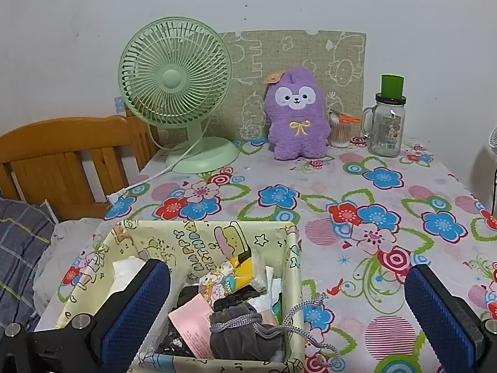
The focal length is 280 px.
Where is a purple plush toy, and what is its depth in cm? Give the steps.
Pixel: (294, 103)
Edges: (270, 118), (323, 110)
Size in pixels = √((323 - 270)² + (118 - 110)²) = 54 px
Actual size ≈ 12.3 cm
Depth = focal length × actual size / size in pixels = 280 × 12.3 / 54 = 63.8 cm
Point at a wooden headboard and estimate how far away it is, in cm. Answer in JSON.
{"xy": [56, 157], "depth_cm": 69.3}
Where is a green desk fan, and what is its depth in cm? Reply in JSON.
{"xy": [176, 63], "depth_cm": 43.9}
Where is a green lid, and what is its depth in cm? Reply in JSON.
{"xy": [391, 88], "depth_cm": 57.3}
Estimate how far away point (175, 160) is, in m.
0.609
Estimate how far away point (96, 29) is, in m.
0.564
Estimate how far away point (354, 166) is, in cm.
59.7
